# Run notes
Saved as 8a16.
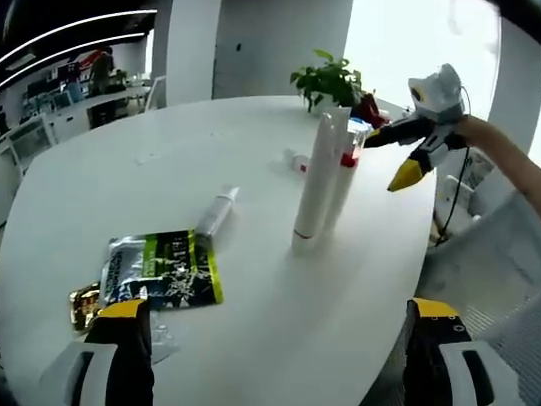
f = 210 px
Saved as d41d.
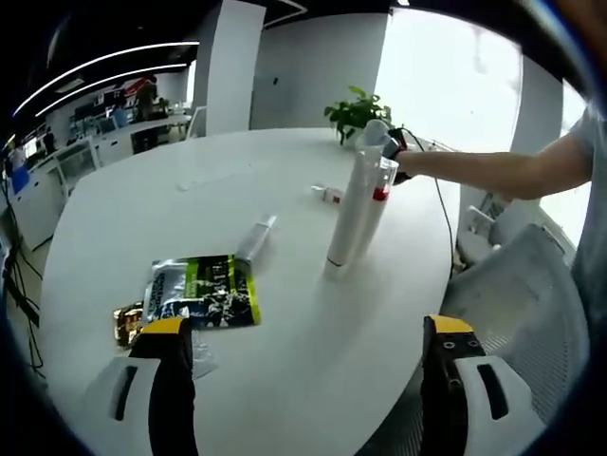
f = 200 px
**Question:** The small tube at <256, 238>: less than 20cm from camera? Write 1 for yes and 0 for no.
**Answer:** 0

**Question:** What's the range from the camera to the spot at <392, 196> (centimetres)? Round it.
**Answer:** About 57cm.

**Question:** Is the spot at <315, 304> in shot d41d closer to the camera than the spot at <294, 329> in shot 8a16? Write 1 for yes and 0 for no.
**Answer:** 0

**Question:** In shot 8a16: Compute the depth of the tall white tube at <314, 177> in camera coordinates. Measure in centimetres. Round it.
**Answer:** About 21cm.

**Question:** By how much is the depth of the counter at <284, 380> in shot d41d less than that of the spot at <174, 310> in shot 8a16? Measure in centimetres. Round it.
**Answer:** 3cm.

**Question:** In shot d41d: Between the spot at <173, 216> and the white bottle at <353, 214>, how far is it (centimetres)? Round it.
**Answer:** About 35cm.

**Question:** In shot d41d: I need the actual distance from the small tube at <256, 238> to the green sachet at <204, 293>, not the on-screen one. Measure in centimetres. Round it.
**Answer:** About 11cm.

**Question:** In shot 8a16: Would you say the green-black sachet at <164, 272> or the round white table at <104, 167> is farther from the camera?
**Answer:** The round white table.

